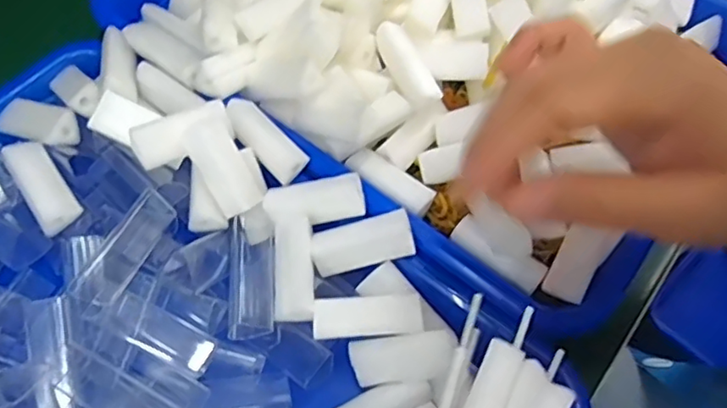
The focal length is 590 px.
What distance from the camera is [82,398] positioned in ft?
0.792

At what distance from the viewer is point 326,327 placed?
0.245 meters

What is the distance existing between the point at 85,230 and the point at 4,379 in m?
0.072

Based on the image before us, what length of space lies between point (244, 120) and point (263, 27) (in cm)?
6.0

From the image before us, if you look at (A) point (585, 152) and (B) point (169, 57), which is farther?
(B) point (169, 57)

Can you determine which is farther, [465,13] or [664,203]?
[465,13]

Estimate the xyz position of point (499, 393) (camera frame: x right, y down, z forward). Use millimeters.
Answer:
(42, 59, 184)

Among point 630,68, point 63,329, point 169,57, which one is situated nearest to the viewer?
point 630,68

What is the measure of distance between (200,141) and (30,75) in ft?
0.410

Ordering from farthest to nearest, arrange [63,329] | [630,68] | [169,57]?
[169,57] → [63,329] → [630,68]

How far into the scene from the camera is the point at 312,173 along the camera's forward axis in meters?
0.286

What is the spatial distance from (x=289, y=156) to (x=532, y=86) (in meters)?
0.130

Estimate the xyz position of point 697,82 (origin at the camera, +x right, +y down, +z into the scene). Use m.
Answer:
(0.102, -0.037, 0.180)

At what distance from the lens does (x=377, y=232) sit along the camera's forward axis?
26.9cm

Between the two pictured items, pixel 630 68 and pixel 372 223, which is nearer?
pixel 630 68

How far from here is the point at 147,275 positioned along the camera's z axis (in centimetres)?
26.5

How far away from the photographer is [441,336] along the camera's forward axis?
245mm

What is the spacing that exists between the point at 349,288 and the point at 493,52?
0.141 metres

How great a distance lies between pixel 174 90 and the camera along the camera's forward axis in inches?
11.82

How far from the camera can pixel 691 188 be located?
0.192m

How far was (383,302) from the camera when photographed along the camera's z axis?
0.818 ft

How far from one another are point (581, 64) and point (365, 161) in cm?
12.9

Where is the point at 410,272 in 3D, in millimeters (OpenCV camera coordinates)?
(21, 31, 268)
